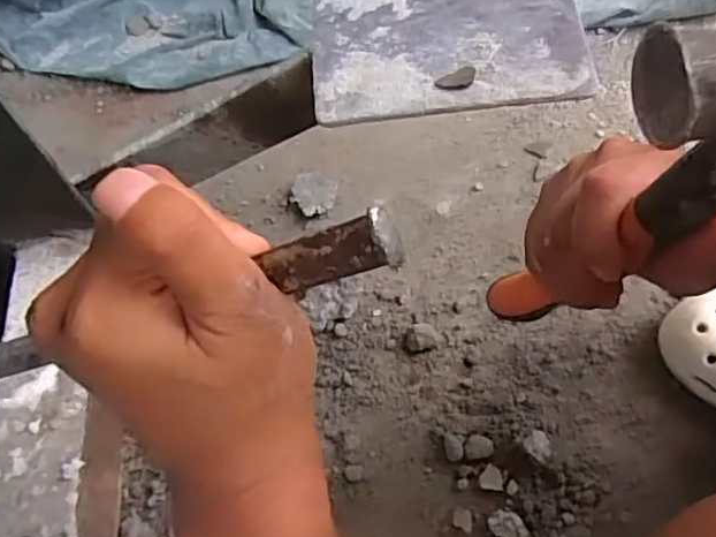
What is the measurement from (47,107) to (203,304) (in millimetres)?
777

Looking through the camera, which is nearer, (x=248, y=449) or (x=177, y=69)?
(x=248, y=449)

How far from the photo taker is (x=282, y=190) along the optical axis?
29.27 inches

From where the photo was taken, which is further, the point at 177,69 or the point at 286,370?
the point at 177,69

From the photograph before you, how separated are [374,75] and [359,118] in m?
0.029

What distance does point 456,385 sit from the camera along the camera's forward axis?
59.7 cm

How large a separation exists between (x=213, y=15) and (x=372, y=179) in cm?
31.2

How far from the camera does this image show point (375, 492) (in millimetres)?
554

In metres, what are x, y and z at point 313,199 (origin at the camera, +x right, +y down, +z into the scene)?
(-0.043, -0.074, 0.708)

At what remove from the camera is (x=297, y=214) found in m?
0.719

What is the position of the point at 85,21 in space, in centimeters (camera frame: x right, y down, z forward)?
(-34.0, -31.5, 86.6)

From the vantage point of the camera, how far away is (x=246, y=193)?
0.741 m

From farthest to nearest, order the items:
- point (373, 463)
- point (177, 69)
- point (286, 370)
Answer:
point (177, 69)
point (373, 463)
point (286, 370)

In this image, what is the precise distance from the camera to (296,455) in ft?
0.708

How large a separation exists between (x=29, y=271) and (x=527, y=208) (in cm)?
45.1

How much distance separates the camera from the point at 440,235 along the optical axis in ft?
2.261

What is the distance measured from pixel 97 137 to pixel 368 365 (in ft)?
1.429

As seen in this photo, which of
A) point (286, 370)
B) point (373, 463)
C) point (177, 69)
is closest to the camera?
point (286, 370)

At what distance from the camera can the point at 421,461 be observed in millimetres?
566

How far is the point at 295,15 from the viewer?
81.6 cm

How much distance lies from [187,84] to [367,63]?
1.701ft

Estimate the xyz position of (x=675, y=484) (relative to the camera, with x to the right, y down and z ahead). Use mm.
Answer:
(255, 171, 538)
